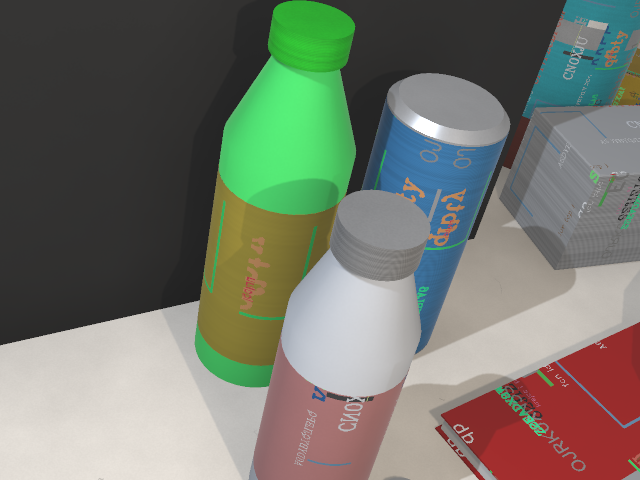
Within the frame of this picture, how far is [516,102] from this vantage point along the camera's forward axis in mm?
456

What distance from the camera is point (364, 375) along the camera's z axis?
285 mm

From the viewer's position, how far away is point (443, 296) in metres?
0.410

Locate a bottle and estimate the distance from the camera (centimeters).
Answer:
(345,345), 28.0 centimeters

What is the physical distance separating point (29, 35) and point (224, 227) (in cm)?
10.3

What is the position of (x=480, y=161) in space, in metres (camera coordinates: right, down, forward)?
(0.065, -0.032, 0.353)

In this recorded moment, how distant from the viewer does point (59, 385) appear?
379 millimetres

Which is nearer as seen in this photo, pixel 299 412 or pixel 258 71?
pixel 299 412

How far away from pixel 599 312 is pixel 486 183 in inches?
6.28

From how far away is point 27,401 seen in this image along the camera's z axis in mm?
369

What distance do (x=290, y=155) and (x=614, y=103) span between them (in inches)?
15.22

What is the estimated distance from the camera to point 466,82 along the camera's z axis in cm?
37.7

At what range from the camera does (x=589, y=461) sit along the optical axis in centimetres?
38.8

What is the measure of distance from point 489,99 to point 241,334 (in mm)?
146

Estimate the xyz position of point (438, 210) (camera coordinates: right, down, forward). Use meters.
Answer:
(0.050, -0.012, 0.365)

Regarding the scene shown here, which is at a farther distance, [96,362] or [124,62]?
[96,362]

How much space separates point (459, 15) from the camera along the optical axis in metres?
0.396
